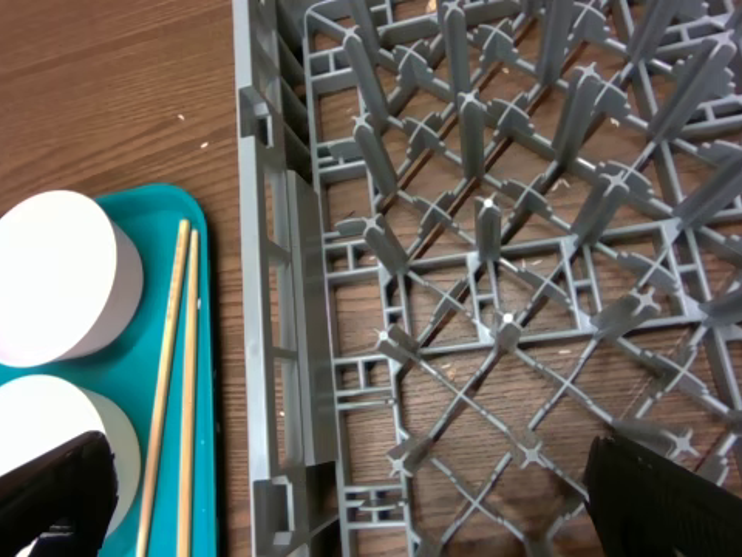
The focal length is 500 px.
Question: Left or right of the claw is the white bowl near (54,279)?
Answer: left

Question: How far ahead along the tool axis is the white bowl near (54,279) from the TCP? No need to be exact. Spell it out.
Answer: two hundred fifty-two millimetres

